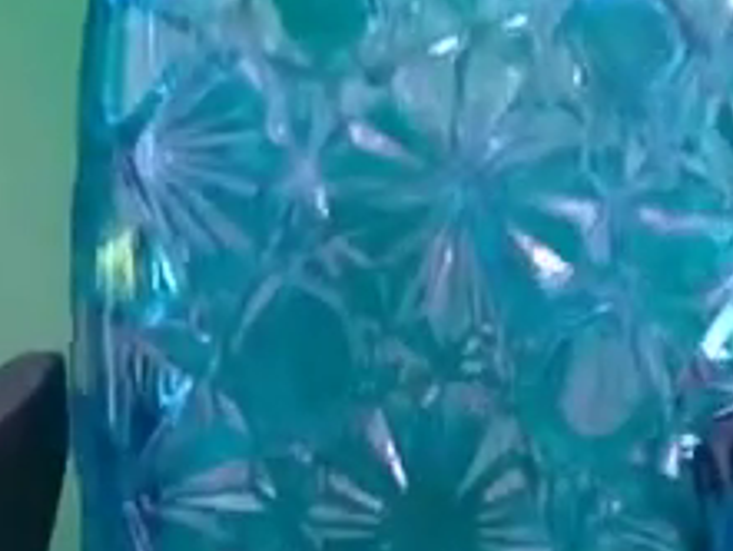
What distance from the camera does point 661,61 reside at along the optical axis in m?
0.096

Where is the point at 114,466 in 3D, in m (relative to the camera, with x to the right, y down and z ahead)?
(-0.022, 0.017, 0.094)

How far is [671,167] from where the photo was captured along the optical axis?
0.315ft

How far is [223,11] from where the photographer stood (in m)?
0.094

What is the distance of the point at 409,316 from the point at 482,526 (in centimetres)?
2.0

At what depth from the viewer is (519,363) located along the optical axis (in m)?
0.096

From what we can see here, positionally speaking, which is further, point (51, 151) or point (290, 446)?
point (51, 151)

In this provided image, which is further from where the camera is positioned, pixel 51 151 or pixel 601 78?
pixel 51 151

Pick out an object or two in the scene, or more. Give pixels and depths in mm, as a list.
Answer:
- vase [446,263]: 95 mm

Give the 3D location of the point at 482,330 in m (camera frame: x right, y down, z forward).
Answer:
(0.010, 0.005, 0.096)

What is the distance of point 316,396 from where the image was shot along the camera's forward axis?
0.315 feet

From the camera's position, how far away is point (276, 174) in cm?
9.5

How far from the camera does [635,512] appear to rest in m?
0.098

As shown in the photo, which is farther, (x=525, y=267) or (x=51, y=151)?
(x=51, y=151)

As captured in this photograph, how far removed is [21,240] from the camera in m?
0.150

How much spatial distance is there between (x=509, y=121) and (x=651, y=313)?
0.021m

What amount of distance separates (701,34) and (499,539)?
4.8 cm
